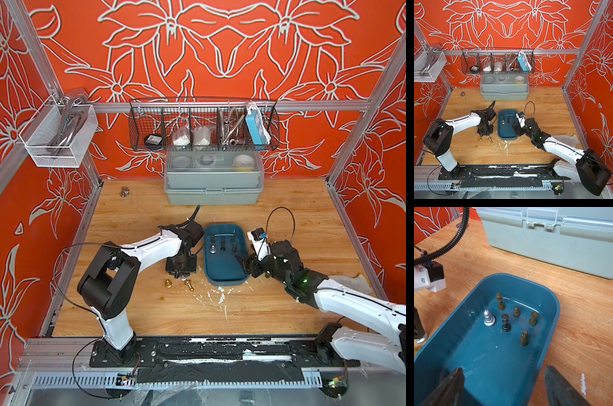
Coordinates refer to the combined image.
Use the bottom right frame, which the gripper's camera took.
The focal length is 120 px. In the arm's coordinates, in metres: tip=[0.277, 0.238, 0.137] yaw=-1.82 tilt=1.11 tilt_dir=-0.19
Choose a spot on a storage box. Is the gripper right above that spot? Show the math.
Storage box: pixel (485, 363)
Spot straight below the gripper: (512, 386)
Gap right in the picture ≈ -0.050 m
Gap up in the picture ≈ 0.034 m
Picture right, in the arm's axes = (cos(yaw), sin(yaw)) = (cos(-1.82), sin(-1.82)) = (-0.247, -0.969)
Picture up, in the arm's axes = (-sin(yaw), cos(yaw)) = (0.969, -0.247)
Move = gap right × picture right + gap up × picture up = -0.050 × (-0.247, -0.969) + 0.034 × (0.969, -0.247) = (0.045, 0.040) m
Goal = tip + move = (0.277, 0.238) + (0.045, 0.040) = (0.322, 0.278) m
Distance to move = √(0.045² + 0.040²) = 0.060 m
Lined up (within 0.02 m)? 0.060 ≥ 0.02, so no
